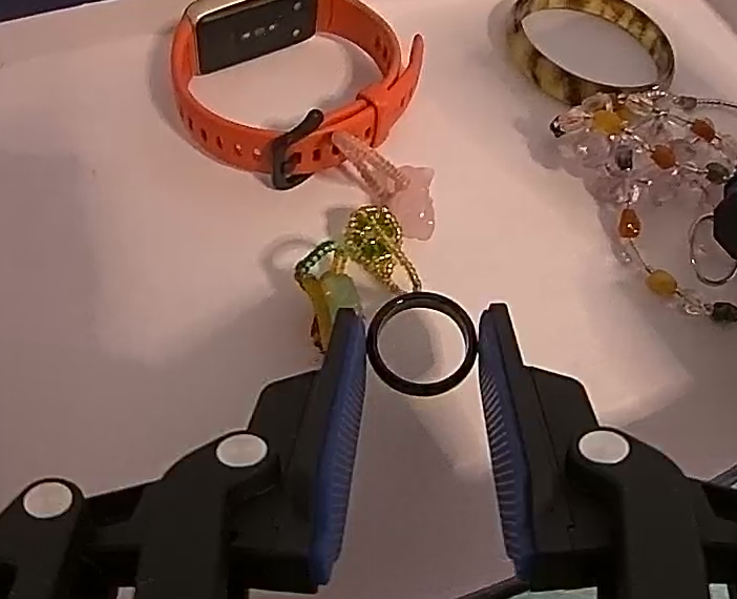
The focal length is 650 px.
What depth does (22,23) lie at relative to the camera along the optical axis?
0.557 ft

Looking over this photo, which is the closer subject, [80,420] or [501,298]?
[80,420]

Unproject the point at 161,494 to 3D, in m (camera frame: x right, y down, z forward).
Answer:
(-0.026, 0.025, 0.076)

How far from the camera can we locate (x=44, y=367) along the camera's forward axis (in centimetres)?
13.6

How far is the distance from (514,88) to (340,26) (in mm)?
59

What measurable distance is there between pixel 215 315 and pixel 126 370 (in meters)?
0.025

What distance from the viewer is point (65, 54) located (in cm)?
18.1

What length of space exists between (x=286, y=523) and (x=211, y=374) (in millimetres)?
69

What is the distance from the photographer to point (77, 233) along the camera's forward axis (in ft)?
0.503

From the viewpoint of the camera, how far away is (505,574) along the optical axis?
0.125 metres

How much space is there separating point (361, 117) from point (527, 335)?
0.224 ft

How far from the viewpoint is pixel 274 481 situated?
0.082 metres

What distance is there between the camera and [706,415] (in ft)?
0.471

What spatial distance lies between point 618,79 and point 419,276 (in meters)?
0.106

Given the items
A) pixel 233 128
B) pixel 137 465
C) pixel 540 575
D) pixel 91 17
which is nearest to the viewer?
pixel 540 575

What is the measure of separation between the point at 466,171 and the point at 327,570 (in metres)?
0.123

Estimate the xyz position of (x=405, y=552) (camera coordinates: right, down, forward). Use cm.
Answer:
(0.7, 5.3, 12.7)

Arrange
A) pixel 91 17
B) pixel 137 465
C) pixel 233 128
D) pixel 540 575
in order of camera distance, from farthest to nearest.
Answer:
pixel 91 17
pixel 233 128
pixel 137 465
pixel 540 575

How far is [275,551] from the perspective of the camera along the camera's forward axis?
7.3 cm

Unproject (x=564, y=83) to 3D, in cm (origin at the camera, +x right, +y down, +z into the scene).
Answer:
(6.1, -6.6, 18.5)

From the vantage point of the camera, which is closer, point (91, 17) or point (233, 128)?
point (233, 128)

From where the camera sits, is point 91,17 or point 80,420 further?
point 91,17

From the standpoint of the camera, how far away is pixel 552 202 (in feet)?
0.561
